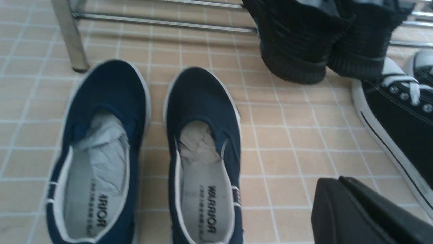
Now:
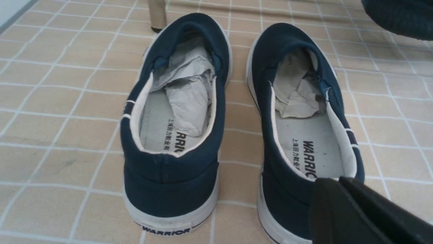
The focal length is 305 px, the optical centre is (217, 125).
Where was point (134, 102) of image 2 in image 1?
[57, 183]
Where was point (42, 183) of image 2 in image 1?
out of view
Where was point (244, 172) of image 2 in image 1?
[161, 217]
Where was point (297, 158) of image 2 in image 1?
[201, 205]
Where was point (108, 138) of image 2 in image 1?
[38, 198]
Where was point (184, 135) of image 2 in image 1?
[106, 196]
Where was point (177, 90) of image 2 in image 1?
[98, 151]
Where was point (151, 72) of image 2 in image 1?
[70, 145]
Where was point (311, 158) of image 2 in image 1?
[213, 202]
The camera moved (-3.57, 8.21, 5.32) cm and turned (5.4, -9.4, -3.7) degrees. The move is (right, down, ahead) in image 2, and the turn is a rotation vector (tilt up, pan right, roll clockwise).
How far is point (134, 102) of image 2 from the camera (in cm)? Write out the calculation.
Match in image 1: (57, 183)
Lens distortion: small
Corrected for the turn = (57, 183) rotated by (-5.4, 9.4, 3.7) degrees = (110, 200)
Parallax in y = 200 - 102 = 98 px
Pixels from centre = 200 - 125 = 75 px
Depth = (focal length * move down - pixels from centre * move ahead) / parallax = (305 * 8.21 - 75 * 5.32) / 98 = (2504.05 - 399) / 98 = 2105.05 / 98 = 21.5 cm
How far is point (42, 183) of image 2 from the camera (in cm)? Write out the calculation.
Match in image 1: out of view, so can't triangulate
Estimated depth ~ 23.7 cm
